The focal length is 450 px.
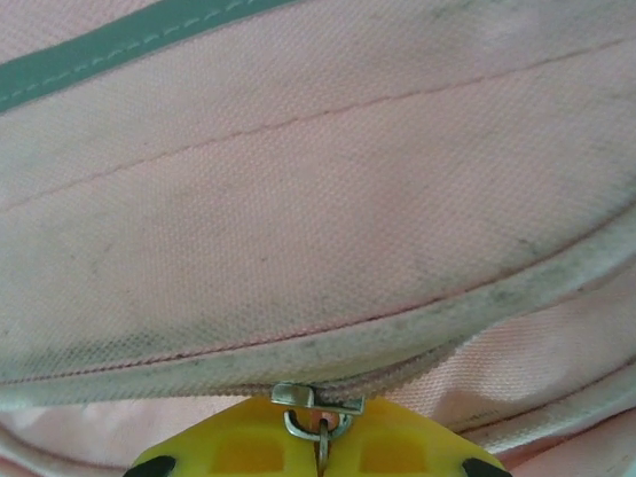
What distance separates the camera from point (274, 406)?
81mm

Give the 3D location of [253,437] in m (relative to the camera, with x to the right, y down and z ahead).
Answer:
(-0.010, 0.031, 0.071)

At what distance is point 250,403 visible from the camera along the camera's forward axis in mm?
82

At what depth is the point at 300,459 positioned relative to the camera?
0.06 m

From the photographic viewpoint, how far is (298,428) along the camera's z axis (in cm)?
7.2

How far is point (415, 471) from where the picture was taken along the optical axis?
0.206 ft

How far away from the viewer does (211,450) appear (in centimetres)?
6.7

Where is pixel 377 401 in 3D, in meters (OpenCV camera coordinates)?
(0.011, 0.030, 0.082)

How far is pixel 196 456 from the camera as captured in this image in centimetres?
6.5

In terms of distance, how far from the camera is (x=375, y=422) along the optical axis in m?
0.07

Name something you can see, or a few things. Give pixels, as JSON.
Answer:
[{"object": "grey band", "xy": [181, 28]}]
